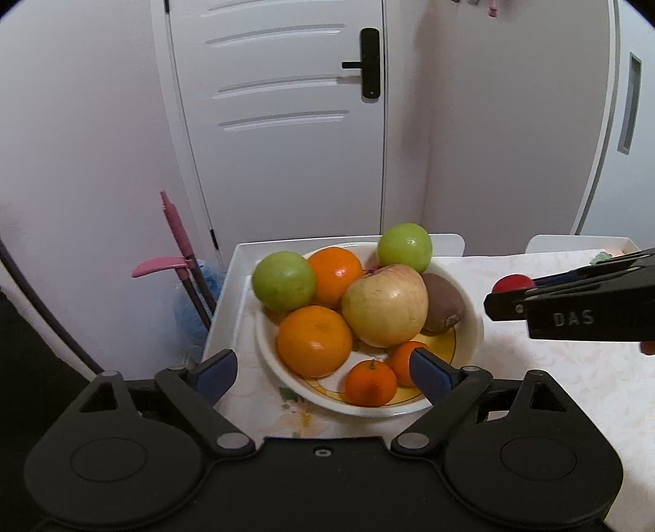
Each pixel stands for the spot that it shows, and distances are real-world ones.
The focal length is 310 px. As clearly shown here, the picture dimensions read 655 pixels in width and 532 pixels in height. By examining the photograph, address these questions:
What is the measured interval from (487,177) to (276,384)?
0.771 meters

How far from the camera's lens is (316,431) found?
0.697 feet

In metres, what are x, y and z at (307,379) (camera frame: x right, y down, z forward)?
(-0.013, 0.078, 0.239)

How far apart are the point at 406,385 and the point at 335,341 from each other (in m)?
0.068

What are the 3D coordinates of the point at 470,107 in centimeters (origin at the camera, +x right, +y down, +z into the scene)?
(43.0, -51.2, 70.8)

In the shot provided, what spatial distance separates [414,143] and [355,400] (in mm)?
1129

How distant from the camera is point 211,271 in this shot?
85.1 cm

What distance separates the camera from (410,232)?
27.8 centimetres

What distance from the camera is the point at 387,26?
30.14 inches

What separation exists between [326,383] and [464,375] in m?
0.157

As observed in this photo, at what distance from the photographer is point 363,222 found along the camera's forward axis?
1.326 metres

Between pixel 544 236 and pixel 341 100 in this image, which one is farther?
pixel 341 100

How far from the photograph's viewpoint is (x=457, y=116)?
802 mm

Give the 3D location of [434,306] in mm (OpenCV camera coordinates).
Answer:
(96, 20, 254)

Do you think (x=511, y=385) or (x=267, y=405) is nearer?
(x=511, y=385)

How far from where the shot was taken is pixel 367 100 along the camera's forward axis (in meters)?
0.966

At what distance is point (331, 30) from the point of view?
2.574 ft

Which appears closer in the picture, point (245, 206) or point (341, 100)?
point (341, 100)

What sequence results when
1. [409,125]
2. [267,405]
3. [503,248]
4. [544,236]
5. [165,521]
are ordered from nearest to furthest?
[165,521]
[267,405]
[544,236]
[503,248]
[409,125]

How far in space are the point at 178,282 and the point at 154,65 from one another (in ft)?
2.782

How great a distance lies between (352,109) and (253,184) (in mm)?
497

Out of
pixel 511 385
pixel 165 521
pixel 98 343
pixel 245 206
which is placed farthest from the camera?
pixel 245 206

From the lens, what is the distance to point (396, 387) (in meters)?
0.215
